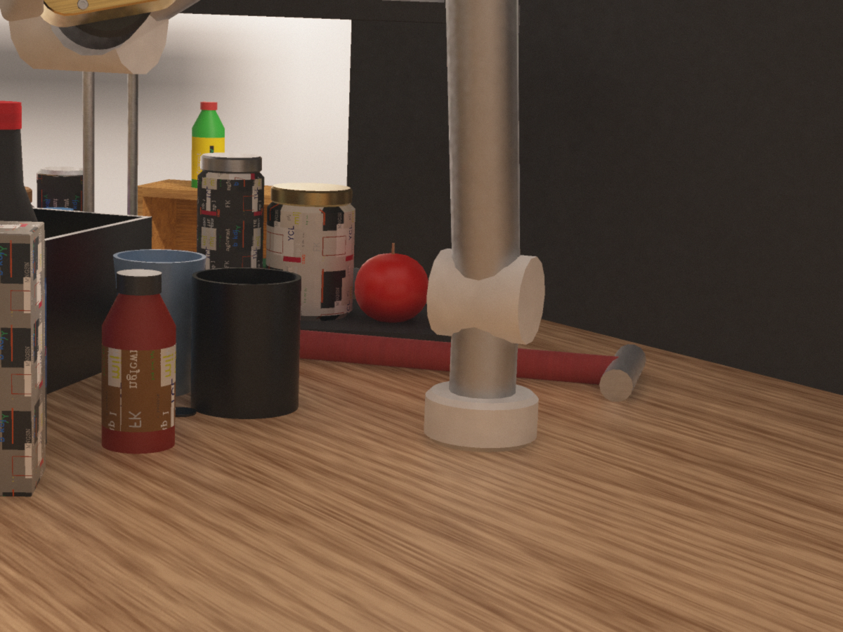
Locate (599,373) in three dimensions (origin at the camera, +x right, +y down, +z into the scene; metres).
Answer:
(0.148, 0.048, 1.301)

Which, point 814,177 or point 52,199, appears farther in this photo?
point 52,199

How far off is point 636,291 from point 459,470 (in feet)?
1.654

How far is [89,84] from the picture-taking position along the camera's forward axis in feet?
4.557

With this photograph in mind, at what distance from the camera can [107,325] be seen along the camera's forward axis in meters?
1.050

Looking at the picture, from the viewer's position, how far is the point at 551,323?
1589mm

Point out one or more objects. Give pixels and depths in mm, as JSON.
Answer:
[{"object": "coin", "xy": [185, 411], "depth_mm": 1165}, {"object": "mug", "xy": [245, 343], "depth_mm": 1148}]

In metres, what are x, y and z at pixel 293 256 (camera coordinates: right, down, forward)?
(-0.118, -0.055, 1.443)

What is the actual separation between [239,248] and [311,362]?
16.5 centimetres

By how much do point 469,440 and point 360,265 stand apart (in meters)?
0.795

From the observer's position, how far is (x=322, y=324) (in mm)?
1444

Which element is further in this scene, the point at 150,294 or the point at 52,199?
the point at 52,199

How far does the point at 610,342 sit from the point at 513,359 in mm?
413

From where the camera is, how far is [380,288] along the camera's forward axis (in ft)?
4.698

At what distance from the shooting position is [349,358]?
4.438 feet

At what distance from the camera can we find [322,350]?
1.355 metres

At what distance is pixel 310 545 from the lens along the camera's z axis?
2.899 feet

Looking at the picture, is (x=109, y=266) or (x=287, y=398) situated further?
(x=109, y=266)
